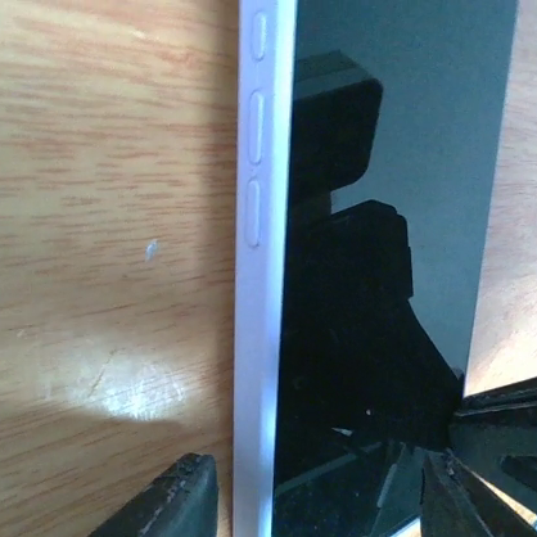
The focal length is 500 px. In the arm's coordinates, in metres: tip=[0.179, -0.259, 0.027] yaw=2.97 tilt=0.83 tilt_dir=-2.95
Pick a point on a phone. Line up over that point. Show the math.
Phone: pixel (373, 99)
Going straight down, the gripper lands at: (287, 465)
Offset right in the image ≈ 0.019 m
Offset up in the image ≈ 0.072 m
Image right, in the arm's axes = (cos(yaw), sin(yaw)) = (cos(2.97), sin(2.97)) = (-0.985, 0.171)
Image up, in the arm's axes = (-sin(yaw), cos(yaw)) = (-0.171, -0.985)
Move = offset right * image right + offset up * image up = 0.019 * (-0.985, 0.171) + 0.072 * (-0.171, -0.985) = (-0.031, -0.068) m
New position = tip + move = (0.179, -0.259) + (-0.031, -0.068) = (0.148, -0.327) m
Distance to move = sqrt((-0.031)^2 + (-0.068)^2) = 0.075 m
Lined up to begin with (within 0.02 m)? 0.075 >= 0.02, so no
